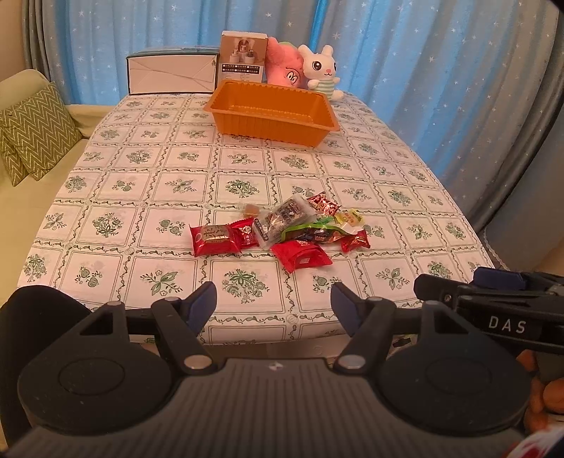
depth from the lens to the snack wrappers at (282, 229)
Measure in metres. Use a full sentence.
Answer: The distance from the camera to the snack wrappers at (282, 229) is 0.340 metres.
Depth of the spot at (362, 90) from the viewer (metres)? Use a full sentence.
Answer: Relative to the camera, the spot at (362, 90) sits at a depth of 0.959 metres.
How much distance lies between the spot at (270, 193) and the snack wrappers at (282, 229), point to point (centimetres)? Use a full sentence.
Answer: The 3D distance between the spot at (270, 193) and the snack wrappers at (282, 229) comes to 10.3 centimetres.
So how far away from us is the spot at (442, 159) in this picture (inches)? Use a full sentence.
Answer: The camera is separated from the spot at (442, 159) by 44.3 inches.
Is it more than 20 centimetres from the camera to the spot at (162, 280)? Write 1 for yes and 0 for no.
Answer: 1
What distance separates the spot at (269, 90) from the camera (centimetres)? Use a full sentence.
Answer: In camera coordinates, the spot at (269, 90) has a depth of 61.0 centimetres.
